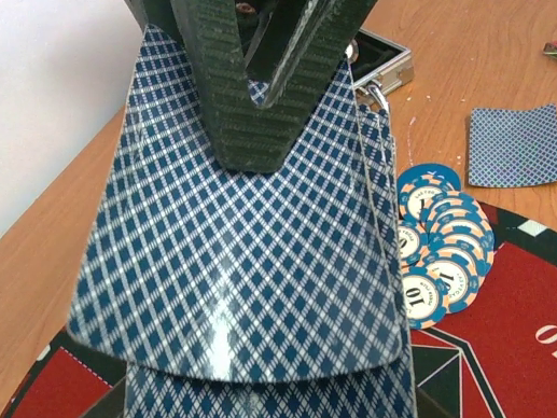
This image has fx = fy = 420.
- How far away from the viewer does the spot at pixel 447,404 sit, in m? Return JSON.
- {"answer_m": 0.231}
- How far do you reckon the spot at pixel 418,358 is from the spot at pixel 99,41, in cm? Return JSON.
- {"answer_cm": 60.5}
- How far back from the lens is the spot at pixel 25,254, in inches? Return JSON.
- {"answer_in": 18.6}
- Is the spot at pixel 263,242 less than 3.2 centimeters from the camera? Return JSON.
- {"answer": false}
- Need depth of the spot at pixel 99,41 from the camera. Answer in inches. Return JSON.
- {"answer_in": 24.2}
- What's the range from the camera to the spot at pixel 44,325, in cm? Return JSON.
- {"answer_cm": 38.2}
